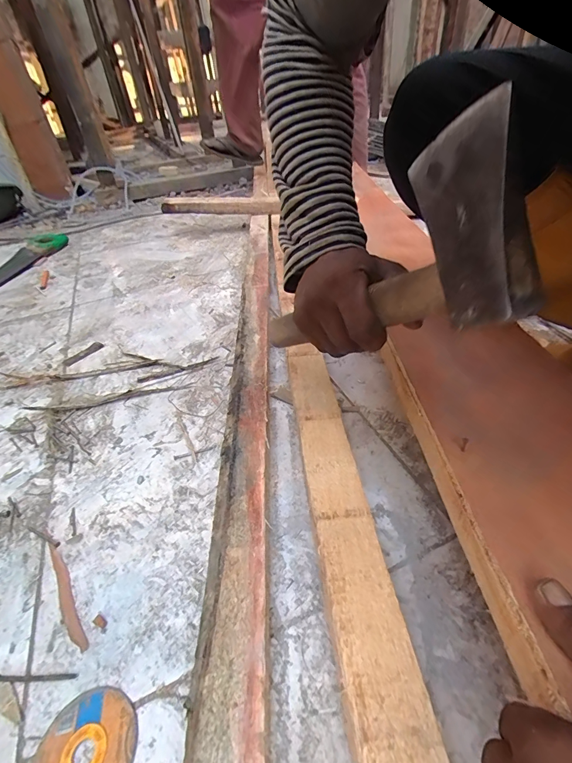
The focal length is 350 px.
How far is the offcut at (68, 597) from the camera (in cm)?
33.4
